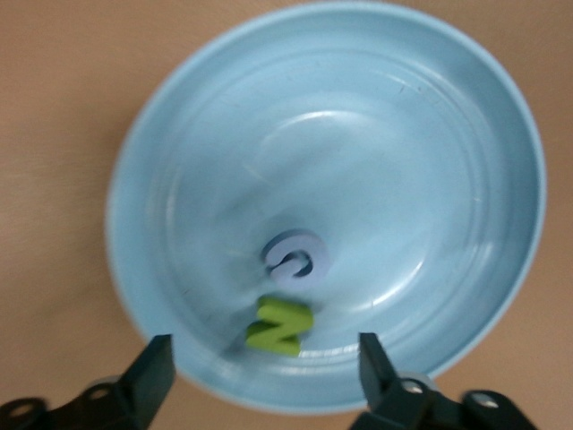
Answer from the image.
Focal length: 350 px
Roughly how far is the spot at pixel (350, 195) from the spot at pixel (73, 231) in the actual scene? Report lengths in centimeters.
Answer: 13.4 centimetres
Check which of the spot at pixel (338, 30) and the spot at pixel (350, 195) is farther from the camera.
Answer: the spot at pixel (350, 195)
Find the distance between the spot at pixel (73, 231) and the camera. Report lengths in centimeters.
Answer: 16.4 centimetres
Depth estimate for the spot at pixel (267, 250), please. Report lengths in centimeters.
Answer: 17.1 centimetres
